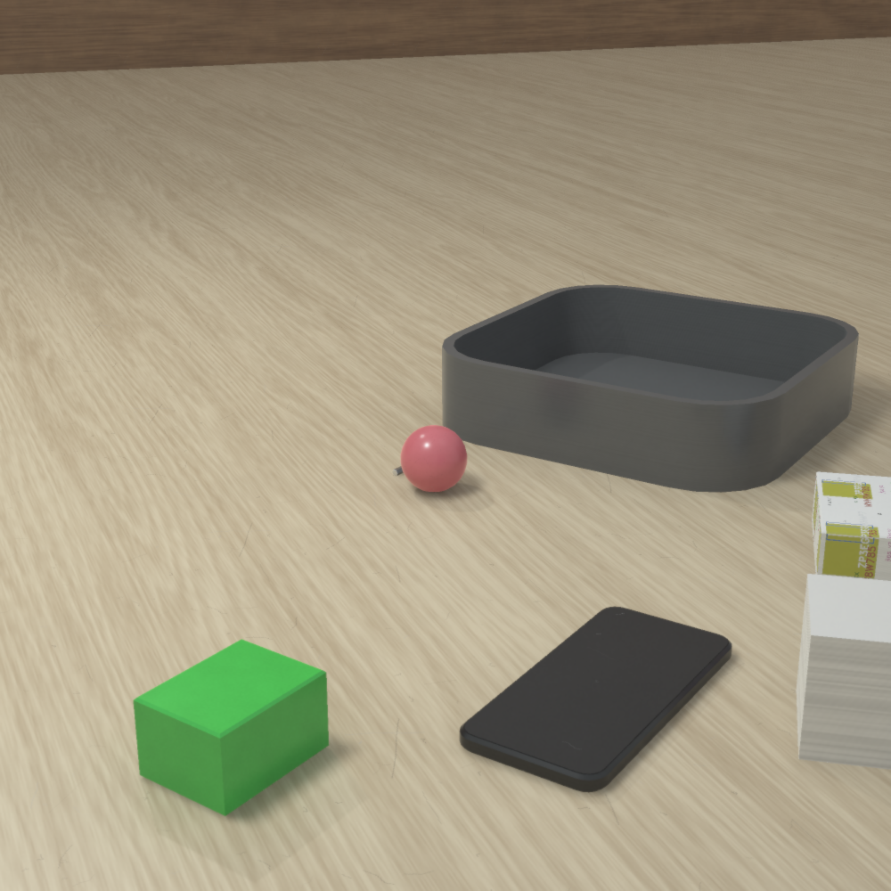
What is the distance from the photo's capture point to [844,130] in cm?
223.1

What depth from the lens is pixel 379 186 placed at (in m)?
1.787

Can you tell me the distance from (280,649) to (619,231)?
0.964 m

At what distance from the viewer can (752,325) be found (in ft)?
3.427

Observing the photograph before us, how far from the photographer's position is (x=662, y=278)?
1347 millimetres

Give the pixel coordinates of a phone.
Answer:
[596, 698]

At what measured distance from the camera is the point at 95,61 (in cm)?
304.1

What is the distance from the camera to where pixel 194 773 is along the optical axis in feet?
1.815

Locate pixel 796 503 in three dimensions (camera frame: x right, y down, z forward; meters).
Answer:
(0.206, 0.034, 0.839)

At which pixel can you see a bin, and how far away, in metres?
(655, 361), 1.092 metres

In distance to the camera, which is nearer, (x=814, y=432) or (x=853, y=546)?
(x=853, y=546)

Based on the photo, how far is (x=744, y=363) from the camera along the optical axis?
1.057m

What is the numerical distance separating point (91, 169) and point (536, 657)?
1415 mm

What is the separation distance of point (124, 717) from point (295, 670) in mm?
89

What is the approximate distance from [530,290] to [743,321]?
29.6 centimetres

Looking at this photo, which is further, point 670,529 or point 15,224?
point 15,224

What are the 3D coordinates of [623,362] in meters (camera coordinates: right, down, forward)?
(0.135, -0.063, 1.089)

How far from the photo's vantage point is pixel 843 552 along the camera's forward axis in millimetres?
729

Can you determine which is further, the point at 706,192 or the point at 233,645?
the point at 706,192
